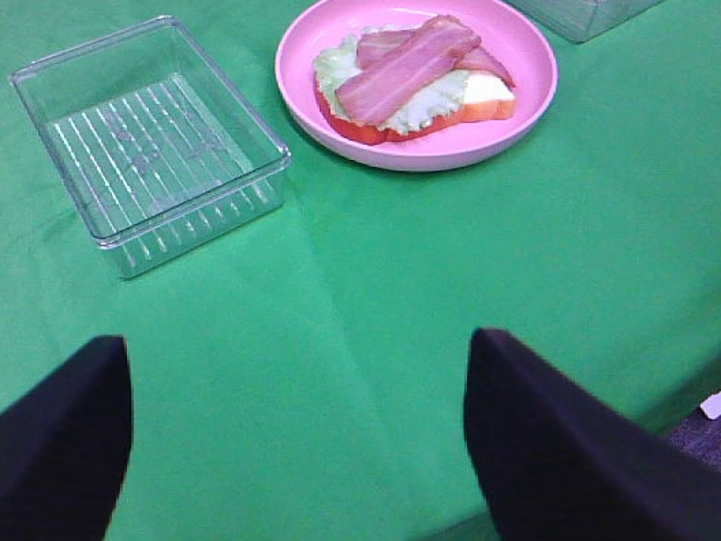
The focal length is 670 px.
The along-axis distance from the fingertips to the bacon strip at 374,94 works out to 38 cm.
